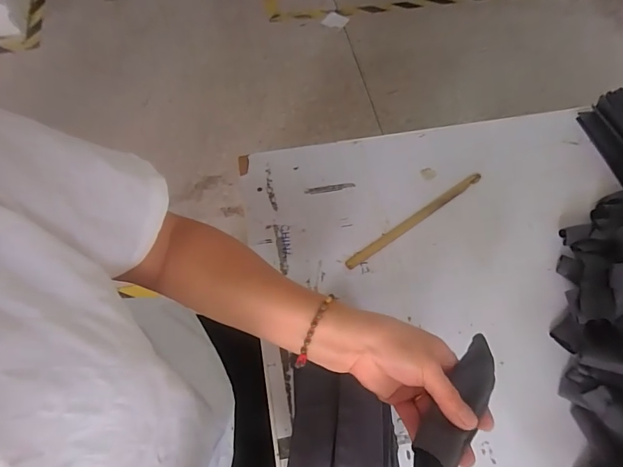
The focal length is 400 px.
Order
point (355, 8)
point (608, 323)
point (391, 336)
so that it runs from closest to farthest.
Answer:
point (391, 336) < point (608, 323) < point (355, 8)

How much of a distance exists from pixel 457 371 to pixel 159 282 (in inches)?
11.50

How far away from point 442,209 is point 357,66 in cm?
147.0

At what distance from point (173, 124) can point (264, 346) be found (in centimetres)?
162.6

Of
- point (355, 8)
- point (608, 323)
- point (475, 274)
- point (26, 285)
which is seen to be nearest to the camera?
point (26, 285)

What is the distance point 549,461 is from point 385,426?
0.23 meters

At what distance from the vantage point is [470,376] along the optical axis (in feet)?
1.18

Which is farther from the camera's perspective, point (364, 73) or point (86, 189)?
point (364, 73)

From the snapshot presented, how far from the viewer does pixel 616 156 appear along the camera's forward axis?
2.293ft

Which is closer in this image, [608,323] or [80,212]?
[80,212]

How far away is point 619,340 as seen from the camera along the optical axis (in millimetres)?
467

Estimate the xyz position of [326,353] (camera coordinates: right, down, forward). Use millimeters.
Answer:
(13, 108, 357)

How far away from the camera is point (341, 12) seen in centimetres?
206.7

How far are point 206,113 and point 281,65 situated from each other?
42.2cm

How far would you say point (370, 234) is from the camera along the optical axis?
23.47 inches

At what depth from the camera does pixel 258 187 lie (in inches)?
24.97

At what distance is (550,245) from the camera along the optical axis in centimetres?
59.1

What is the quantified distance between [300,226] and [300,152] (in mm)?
138

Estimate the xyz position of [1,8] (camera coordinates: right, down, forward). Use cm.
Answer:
(-147.9, -107.4, 190.3)

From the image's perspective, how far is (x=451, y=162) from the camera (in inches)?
25.90

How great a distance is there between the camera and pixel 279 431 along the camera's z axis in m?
0.48

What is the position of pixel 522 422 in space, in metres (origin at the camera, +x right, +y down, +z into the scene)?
(0.258, 0.231, 0.488)

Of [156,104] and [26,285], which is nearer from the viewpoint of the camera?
[26,285]
